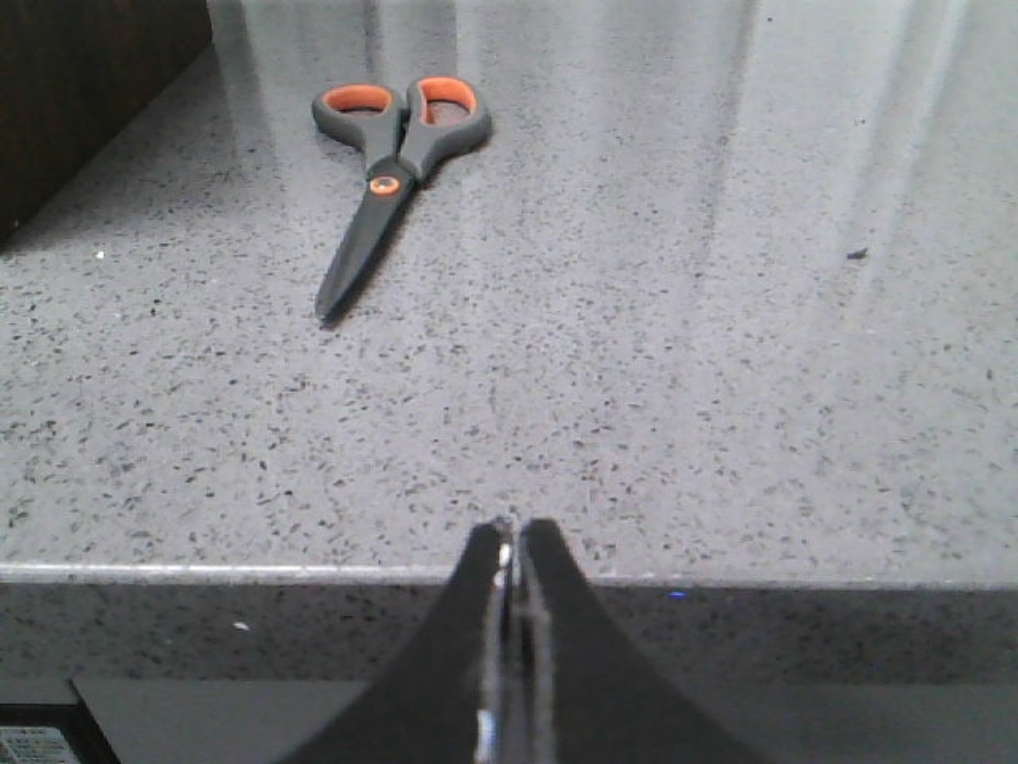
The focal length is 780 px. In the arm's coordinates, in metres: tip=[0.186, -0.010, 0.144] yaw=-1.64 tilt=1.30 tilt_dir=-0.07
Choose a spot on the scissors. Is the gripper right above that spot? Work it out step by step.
Scissors: at (388, 166)
Where the gripper would land: (520, 713)
Gap right in the picture: about -0.045 m
Gap up in the picture: about 0.216 m
Picture right, in the arm's axes = (cos(yaw), sin(yaw)) = (cos(-1.64), sin(-1.64)) = (-0.069, -0.998)
Picture up, in the arm's axes = (-sin(yaw), cos(yaw)) = (0.998, -0.069)
Move = gap right * picture right + gap up * picture up = -0.045 * (-0.069, -0.998) + 0.216 * (0.998, -0.069) = (0.219, 0.030) m
Goal = tip + move = (0.186, -0.010) + (0.219, 0.030) = (0.405, 0.020) m
Length of the move = sqrt(0.219^2 + 0.030^2) = 0.221 m
Lined up (within 0.02 m)? 0.221 >= 0.02, so no
